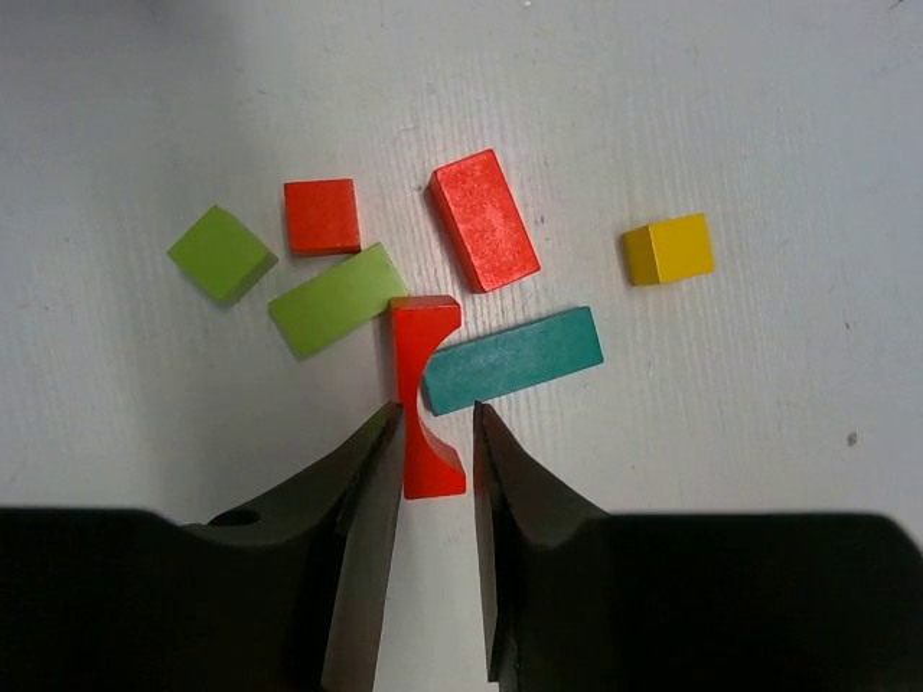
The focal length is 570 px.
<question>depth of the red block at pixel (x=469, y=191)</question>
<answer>0.21 m.</answer>
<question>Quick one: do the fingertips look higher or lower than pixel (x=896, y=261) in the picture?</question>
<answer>Lower.</answer>
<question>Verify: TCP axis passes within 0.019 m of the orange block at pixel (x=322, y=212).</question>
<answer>No.</answer>
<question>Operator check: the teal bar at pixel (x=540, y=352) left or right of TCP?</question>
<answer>Right.</answer>
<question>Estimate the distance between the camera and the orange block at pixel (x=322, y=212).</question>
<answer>0.20 m.</answer>
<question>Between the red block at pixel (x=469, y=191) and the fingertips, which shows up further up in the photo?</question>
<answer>The red block at pixel (x=469, y=191).</answer>
